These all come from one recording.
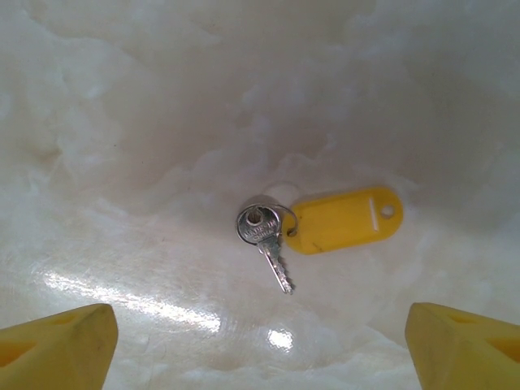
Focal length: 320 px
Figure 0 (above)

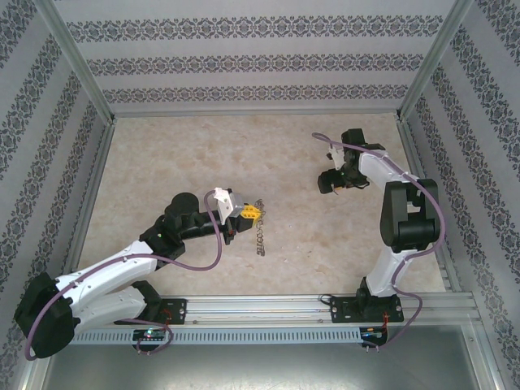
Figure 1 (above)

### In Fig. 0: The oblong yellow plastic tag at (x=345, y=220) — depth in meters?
0.127

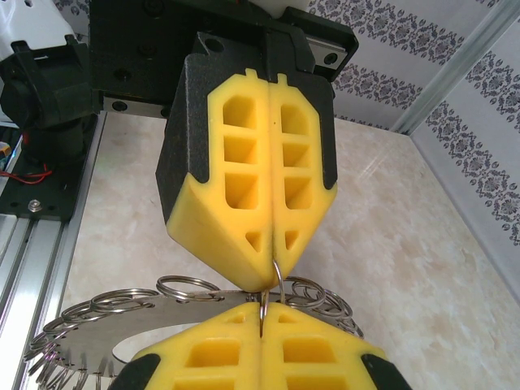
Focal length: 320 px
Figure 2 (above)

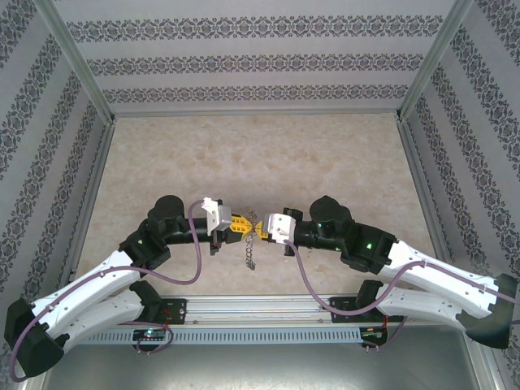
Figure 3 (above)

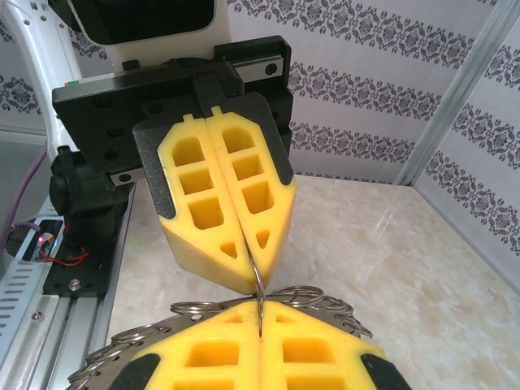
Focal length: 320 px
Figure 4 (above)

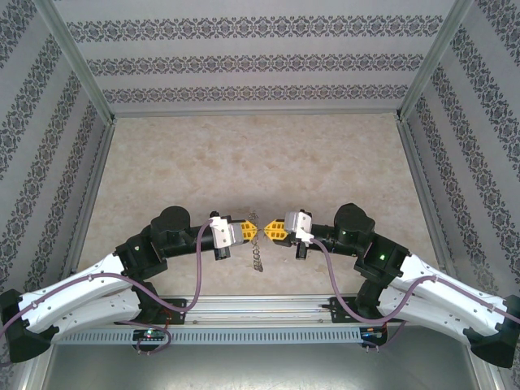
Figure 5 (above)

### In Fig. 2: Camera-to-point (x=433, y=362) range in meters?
0.418

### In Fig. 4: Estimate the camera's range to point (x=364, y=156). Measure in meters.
0.871

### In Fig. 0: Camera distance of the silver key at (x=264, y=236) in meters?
0.131

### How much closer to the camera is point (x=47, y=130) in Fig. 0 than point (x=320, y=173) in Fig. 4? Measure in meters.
0.746

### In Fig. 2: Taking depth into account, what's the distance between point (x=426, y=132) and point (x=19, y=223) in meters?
0.880

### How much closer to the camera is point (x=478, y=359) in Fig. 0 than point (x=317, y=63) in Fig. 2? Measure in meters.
0.076

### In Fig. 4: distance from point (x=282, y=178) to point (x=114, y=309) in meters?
0.353

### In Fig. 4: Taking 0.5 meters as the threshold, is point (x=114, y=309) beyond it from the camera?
no

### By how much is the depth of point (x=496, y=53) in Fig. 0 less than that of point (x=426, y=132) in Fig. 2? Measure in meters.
0.722

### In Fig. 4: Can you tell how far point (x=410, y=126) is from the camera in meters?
0.842

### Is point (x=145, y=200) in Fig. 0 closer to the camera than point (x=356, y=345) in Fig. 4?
no

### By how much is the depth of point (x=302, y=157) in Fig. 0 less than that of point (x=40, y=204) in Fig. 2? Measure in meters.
0.226

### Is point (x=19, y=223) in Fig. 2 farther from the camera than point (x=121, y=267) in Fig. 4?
no

